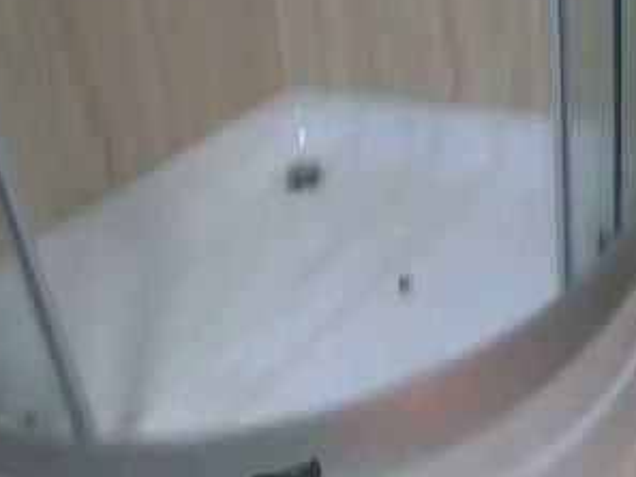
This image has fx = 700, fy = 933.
point (335, 437) depth (from camera):
61.6 cm
depth of point (165, 225):
118.1 cm
range to point (178, 300):
101.7 cm
proximity winner point (208, 33) vs point (485, 396):
Point (485, 396)
deeper of point (362, 247) and point (613, 403):
Point (362, 247)
true distance point (208, 33) to point (335, 437):
85.3 cm
3D distance between point (613, 403) and point (165, 225):
74.1 cm
